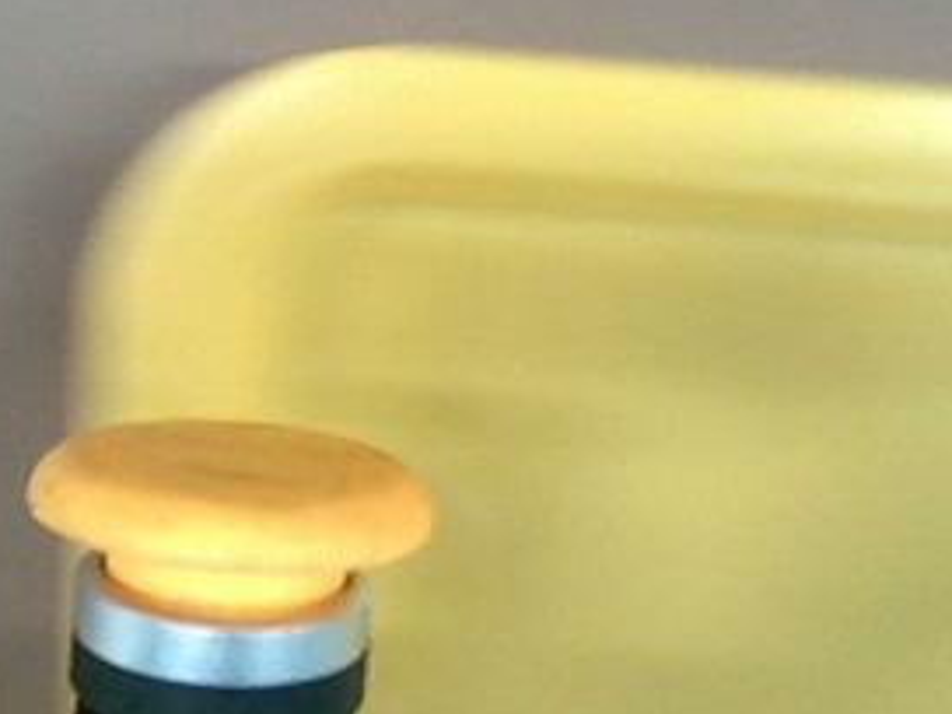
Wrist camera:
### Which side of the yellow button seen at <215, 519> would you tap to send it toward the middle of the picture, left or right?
left

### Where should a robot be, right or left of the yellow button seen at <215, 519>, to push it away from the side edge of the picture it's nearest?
left

